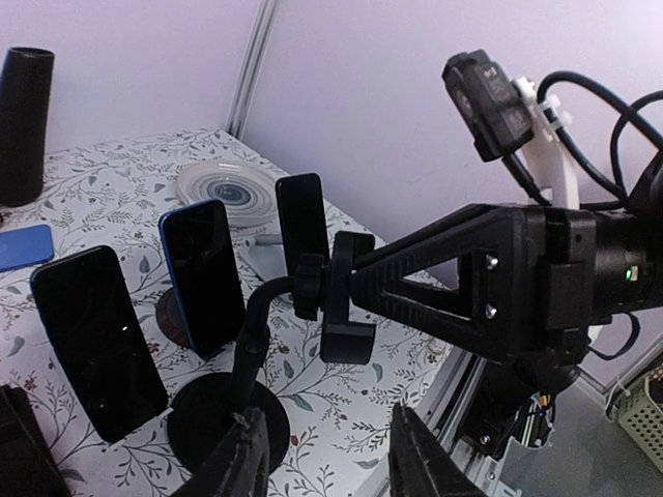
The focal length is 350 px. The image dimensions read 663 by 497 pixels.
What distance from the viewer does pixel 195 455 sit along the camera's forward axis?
0.24 metres

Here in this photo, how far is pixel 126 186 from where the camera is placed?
0.51 metres

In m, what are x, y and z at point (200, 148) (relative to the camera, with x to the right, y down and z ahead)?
(-0.268, -0.199, 0.693)

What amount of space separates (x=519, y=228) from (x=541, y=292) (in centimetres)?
2.8

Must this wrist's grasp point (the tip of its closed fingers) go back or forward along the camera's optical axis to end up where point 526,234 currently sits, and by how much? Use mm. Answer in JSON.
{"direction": "forward", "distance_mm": 31}

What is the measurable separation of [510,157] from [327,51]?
614mm

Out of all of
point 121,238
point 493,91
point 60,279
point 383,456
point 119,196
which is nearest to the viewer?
point 493,91

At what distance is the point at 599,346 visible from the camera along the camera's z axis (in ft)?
1.62

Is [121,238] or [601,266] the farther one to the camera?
[121,238]

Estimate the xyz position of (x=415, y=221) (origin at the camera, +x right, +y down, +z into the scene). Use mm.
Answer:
(164, -42, 648)

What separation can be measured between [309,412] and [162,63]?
0.66 metres

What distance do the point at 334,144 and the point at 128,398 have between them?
59.7cm

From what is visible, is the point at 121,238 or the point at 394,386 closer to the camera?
the point at 394,386

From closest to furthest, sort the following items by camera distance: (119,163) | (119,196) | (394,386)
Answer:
1. (394,386)
2. (119,196)
3. (119,163)

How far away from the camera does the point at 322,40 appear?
0.65 metres

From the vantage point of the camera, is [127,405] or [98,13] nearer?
[127,405]

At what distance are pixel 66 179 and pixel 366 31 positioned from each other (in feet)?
1.95

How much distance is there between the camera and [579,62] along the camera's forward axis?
40.0 centimetres

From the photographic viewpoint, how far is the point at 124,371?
22.9 centimetres

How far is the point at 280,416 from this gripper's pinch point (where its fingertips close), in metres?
0.24

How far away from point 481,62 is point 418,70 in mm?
485

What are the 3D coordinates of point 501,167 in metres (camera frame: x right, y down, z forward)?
(0.287, -0.126, 0.528)

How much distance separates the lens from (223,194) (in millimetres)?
563

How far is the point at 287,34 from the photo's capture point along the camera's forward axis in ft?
2.25

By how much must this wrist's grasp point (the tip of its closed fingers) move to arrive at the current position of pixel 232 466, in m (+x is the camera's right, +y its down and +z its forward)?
(-0.021, -0.004, -0.030)

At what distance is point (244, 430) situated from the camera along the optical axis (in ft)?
0.25

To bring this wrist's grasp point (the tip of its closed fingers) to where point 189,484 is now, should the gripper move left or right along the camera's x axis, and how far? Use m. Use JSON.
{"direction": "left", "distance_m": 0.028}
